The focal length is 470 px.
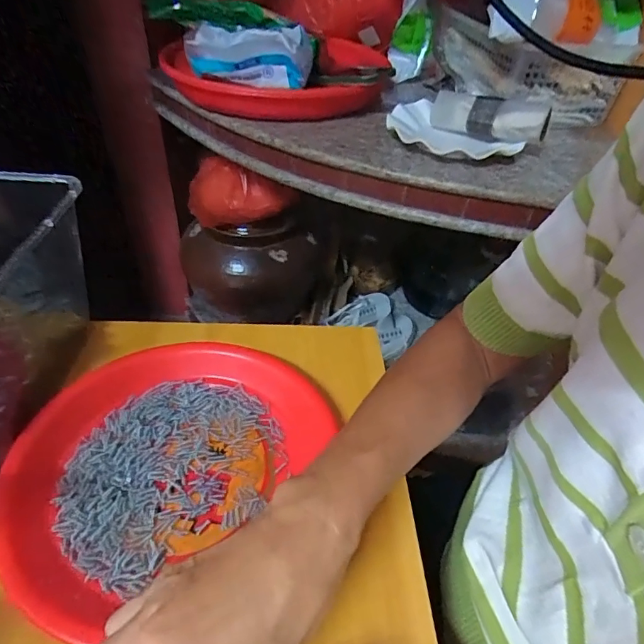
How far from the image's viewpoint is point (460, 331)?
13.74 inches

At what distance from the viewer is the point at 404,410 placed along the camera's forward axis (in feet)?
0.996

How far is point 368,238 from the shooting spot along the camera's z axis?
1.133 metres

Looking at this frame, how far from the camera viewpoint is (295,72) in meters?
0.627

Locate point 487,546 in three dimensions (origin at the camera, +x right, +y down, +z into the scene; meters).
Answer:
(0.113, 0.154, 0.319)

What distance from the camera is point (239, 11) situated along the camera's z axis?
2.195 ft

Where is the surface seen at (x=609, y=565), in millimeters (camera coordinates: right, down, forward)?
(147, 124, 237)

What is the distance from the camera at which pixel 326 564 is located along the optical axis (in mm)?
217

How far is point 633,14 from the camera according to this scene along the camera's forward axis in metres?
0.674

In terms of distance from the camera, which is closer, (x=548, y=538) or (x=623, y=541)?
(x=623, y=541)

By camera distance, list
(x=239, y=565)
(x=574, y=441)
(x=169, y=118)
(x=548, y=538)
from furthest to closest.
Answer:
(x=169, y=118) → (x=548, y=538) → (x=574, y=441) → (x=239, y=565)

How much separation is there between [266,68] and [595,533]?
614 mm

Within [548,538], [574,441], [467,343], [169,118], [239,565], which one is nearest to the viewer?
[239,565]

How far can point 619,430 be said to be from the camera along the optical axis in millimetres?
214

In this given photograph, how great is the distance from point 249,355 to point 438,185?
0.315 m

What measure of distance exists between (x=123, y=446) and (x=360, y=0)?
36.70 inches

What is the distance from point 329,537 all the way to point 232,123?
58.5 centimetres

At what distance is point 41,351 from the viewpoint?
378mm

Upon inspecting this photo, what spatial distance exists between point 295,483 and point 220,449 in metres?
0.132

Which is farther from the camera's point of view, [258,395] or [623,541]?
[258,395]

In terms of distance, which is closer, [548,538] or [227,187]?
[548,538]

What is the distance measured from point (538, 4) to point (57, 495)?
733 millimetres

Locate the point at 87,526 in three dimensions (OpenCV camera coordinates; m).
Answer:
(-0.157, 0.136, 0.311)
